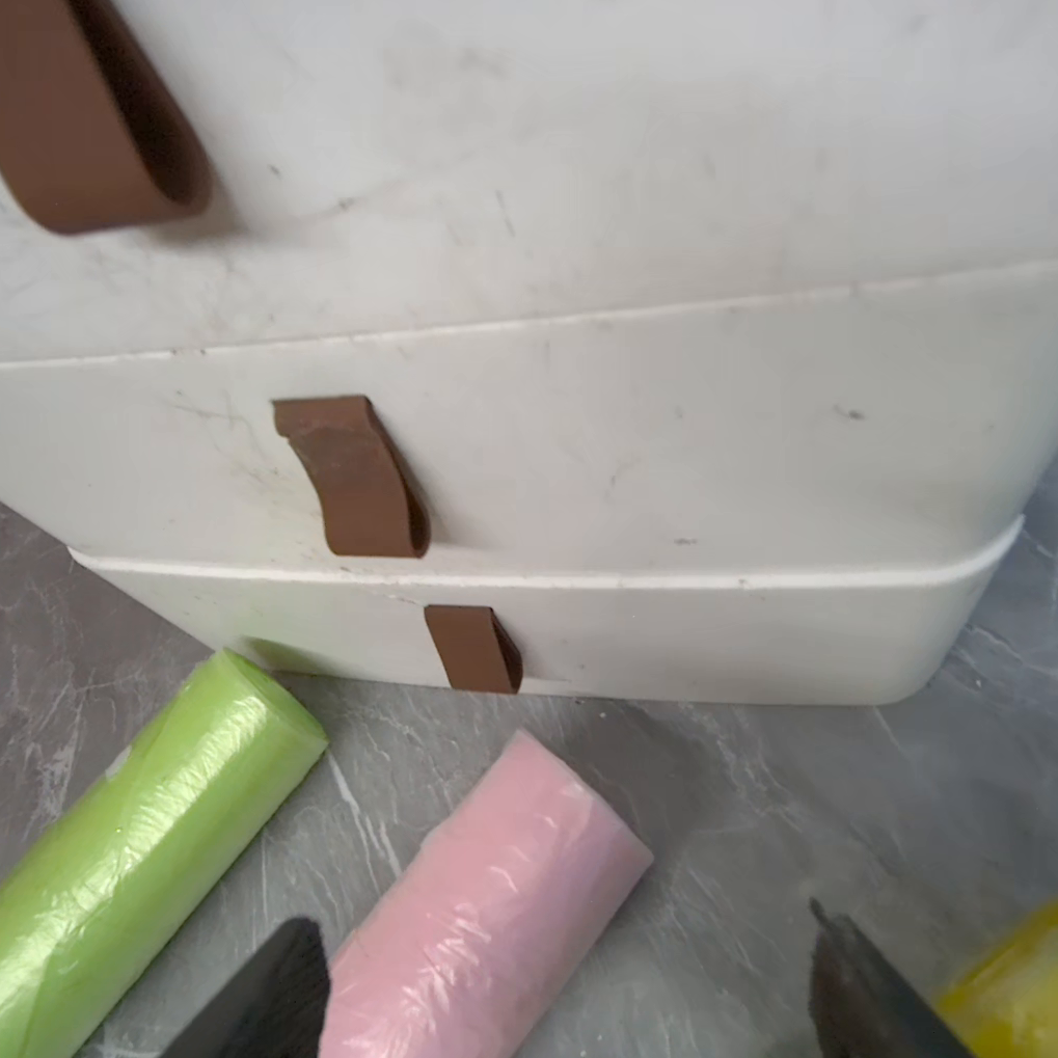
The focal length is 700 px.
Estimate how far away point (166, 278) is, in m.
0.108
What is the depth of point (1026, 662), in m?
0.211
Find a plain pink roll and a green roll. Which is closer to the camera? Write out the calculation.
Plain pink roll: pixel (454, 967), depth ≈ 16.8 cm
Green roll: pixel (11, 997), depth ≈ 19.3 cm
Depths: 16.8 < 19.3
Closer to the camera: plain pink roll
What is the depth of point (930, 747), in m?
0.206
